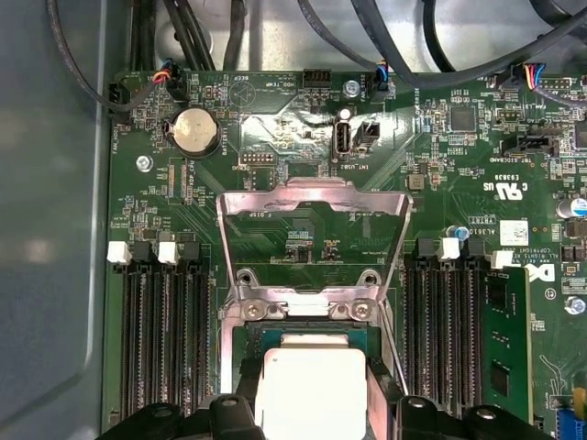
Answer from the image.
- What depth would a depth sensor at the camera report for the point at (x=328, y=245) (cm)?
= 16.3
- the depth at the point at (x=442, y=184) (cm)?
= 16.5
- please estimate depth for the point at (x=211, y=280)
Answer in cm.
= 16.1
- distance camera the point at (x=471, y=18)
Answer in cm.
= 18.4
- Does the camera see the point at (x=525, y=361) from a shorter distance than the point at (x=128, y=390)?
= yes
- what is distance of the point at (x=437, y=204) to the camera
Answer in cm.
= 16.5
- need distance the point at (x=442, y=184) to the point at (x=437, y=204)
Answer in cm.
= 1.0
